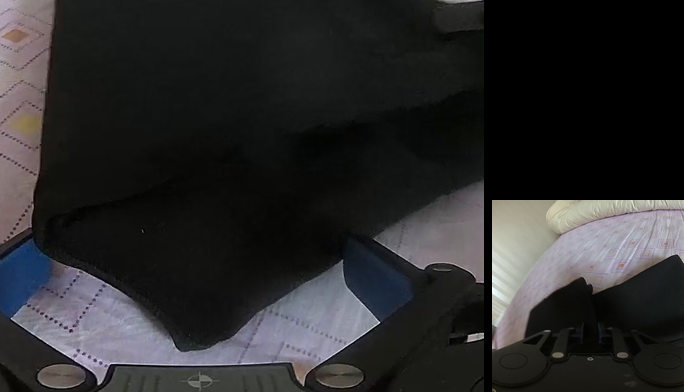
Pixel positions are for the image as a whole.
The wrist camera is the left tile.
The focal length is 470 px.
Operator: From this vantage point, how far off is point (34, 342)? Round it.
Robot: around 7 centimetres
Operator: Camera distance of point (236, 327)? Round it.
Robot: around 13 centimetres
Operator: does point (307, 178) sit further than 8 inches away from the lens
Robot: no
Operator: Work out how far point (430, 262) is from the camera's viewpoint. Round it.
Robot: around 18 centimetres
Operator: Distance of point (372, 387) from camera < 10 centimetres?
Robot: yes
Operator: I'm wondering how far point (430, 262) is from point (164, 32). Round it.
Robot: around 14 centimetres
